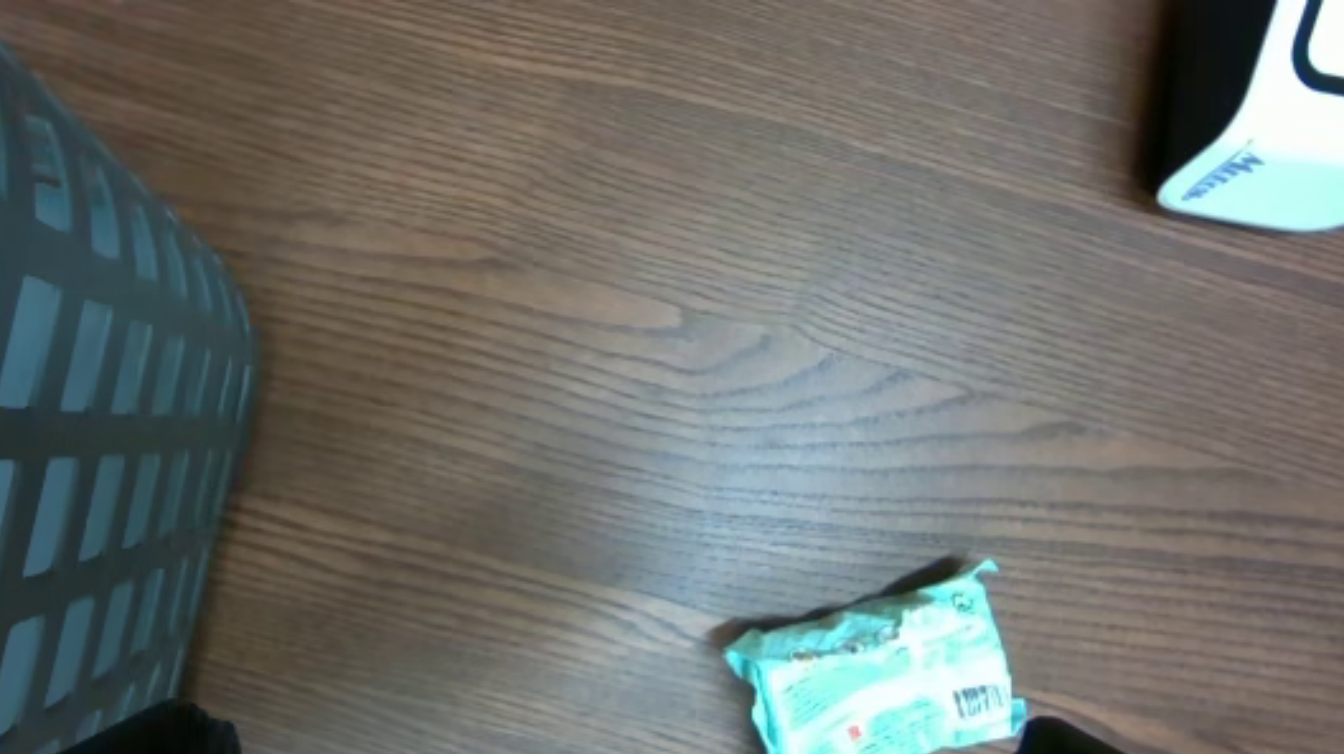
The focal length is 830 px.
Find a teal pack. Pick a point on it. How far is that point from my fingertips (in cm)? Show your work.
Where the fingertips would meet: at (609, 751), depth ≈ 9.5 cm
Teal pack: at (882, 676), depth ≈ 33.4 cm
Forward = object depth − fingertip depth = 33.4 − 9.5 = 23.9 cm
Right of the fingertips ≈ 10.9 cm
Down from the fingertips ≈ 5.4 cm
Straight-line distance = √(forward² + right² + down²) = √(23.9² + 10.9² + 5.4²) = 26.8 cm
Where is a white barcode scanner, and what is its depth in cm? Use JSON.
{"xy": [1294, 153], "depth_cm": 31.0}
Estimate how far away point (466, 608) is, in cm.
34.9
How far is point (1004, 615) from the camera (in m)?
0.362
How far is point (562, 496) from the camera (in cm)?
35.1
